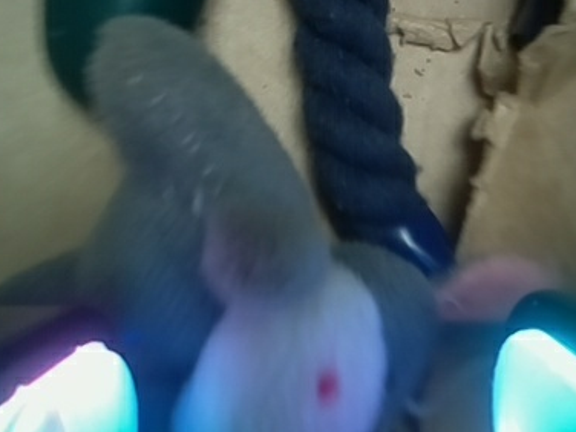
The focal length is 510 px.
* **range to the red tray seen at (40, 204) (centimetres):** No red tray in this image
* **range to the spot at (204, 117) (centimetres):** 6.0
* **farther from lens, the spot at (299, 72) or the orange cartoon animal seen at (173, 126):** Not in frame
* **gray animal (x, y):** (267, 325)
